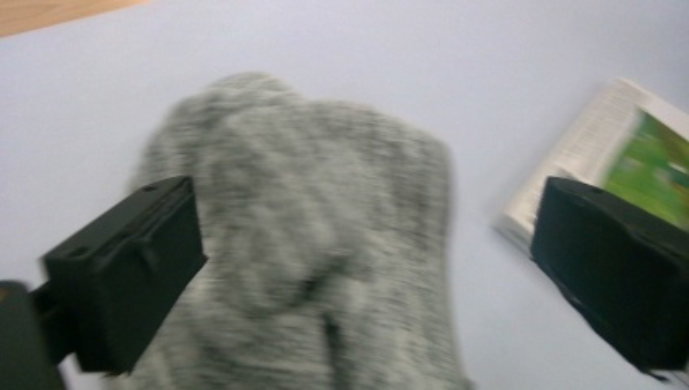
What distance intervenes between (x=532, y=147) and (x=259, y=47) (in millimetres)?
205

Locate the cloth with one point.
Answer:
[325,244]

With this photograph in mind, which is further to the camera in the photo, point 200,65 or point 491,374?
point 200,65

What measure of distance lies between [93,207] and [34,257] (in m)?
0.03

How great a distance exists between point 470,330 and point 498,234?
0.06m

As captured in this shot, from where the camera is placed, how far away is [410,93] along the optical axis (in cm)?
25.1

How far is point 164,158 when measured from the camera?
0.20 meters

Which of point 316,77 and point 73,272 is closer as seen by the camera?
point 73,272

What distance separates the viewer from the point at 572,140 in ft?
0.75

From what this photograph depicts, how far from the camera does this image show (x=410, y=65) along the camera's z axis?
0.26 metres

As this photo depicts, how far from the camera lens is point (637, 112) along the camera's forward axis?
0.822ft

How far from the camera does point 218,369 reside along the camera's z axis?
0.472 ft

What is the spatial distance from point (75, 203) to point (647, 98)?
0.39 m

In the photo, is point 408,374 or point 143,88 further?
point 143,88

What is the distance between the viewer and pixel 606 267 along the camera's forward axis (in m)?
0.07

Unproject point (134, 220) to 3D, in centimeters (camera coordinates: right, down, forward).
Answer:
(-4.0, 0.5, 6.6)

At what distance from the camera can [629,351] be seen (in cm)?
6.4

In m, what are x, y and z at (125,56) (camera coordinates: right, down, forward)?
(-0.151, -0.096, 0.241)
